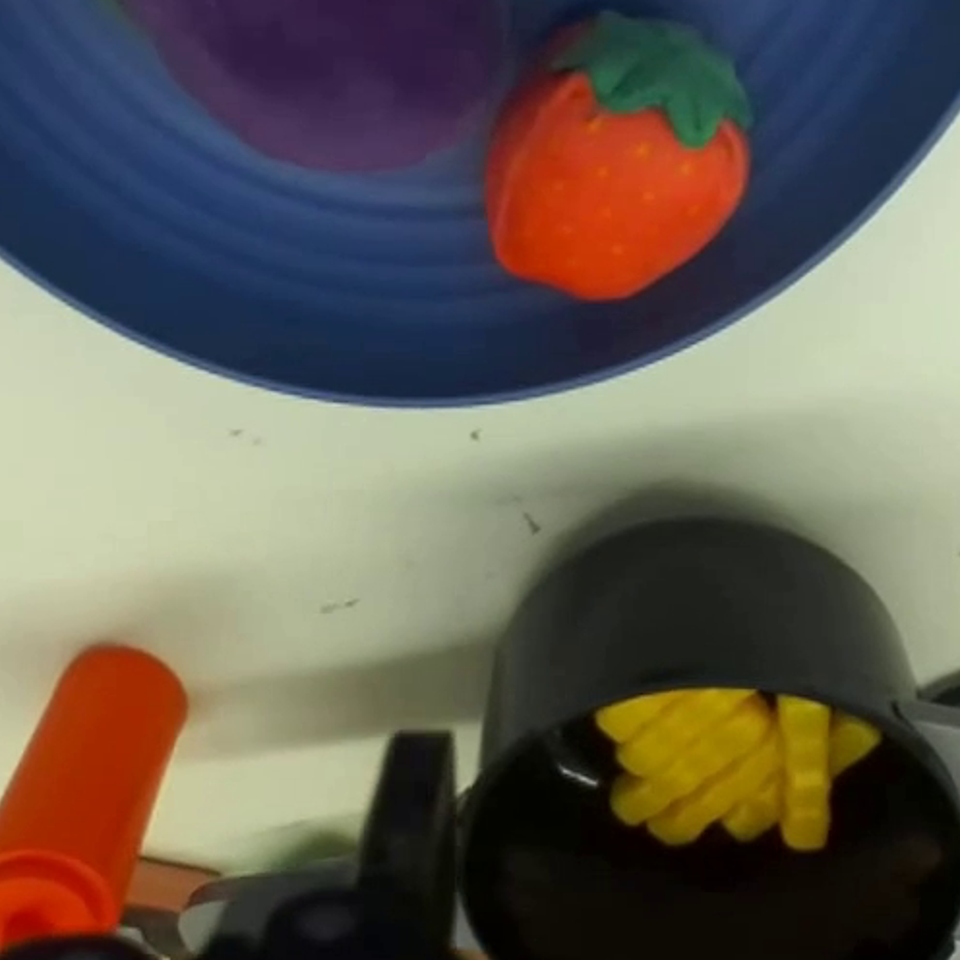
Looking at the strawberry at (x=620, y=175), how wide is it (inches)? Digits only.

1.8

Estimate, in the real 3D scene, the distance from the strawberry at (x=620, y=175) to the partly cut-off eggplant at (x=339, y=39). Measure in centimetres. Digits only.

7.5

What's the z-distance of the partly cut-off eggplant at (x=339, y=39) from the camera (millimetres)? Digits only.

299

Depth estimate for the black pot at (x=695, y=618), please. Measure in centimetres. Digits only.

30.8

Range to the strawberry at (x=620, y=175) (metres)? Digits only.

0.268

